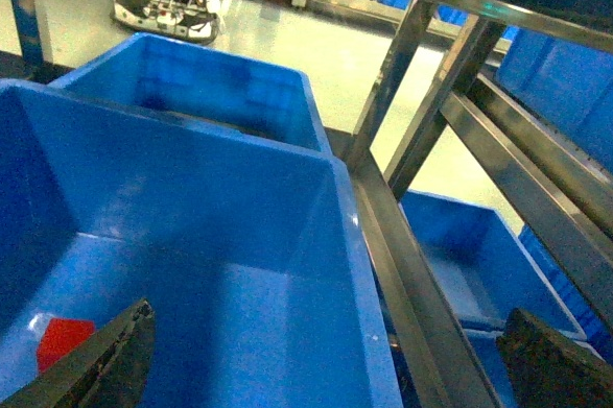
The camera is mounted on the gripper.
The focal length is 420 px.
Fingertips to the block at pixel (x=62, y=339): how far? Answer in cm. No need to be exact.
32 centimetres
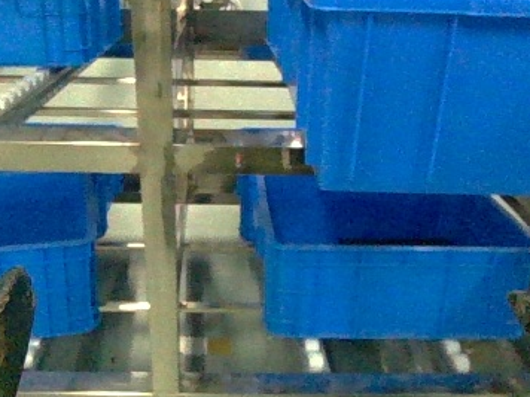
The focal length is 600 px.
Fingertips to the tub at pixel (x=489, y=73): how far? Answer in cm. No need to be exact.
44 centimetres
